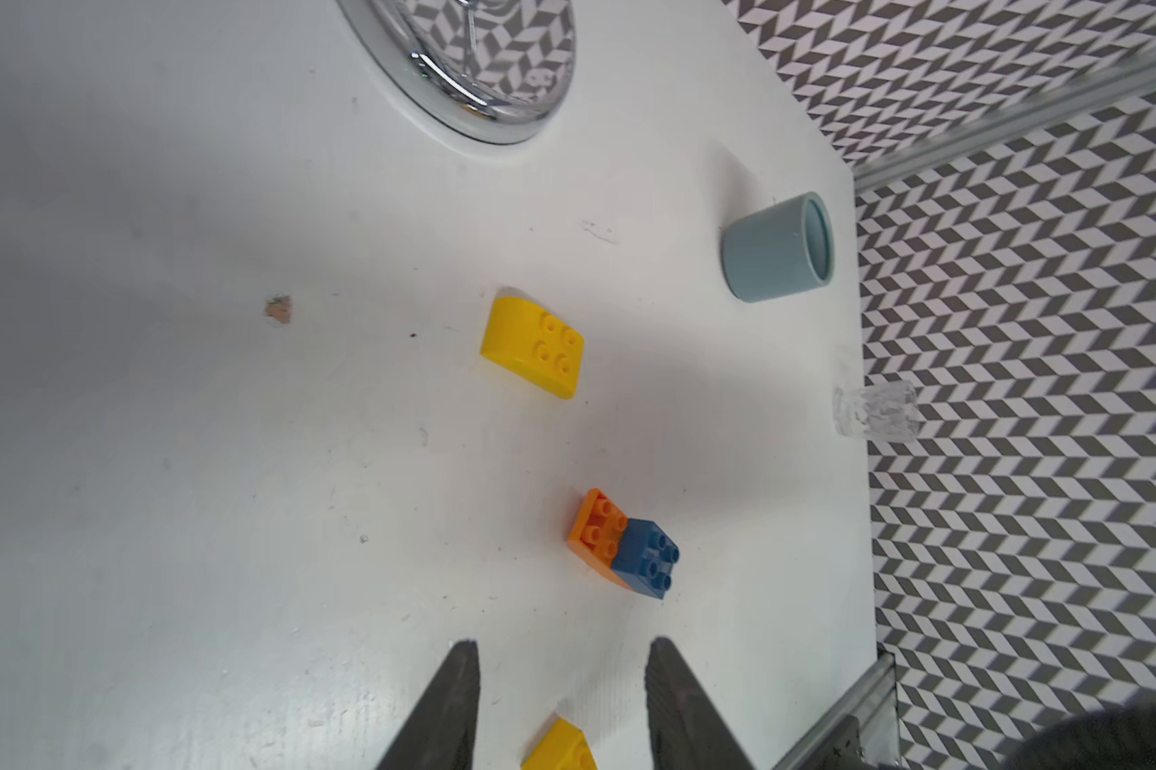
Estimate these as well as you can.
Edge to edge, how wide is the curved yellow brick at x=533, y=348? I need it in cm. From the image, the width of the curved yellow brick at x=533, y=348 is estimated at 3.8 centimetres.
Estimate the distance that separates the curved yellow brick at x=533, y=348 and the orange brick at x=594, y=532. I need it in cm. The distance of the curved yellow brick at x=533, y=348 from the orange brick at x=594, y=532 is about 10.7 centimetres.
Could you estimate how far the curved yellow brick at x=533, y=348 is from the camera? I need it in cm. From the viewpoint of this photo, the curved yellow brick at x=533, y=348 is 25.1 centimetres away.
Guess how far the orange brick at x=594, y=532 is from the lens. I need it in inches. The orange brick at x=594, y=532 lies at roughly 10.7 inches from the camera.
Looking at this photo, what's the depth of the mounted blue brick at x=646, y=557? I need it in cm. The mounted blue brick at x=646, y=557 is at a depth of 27.1 centimetres.
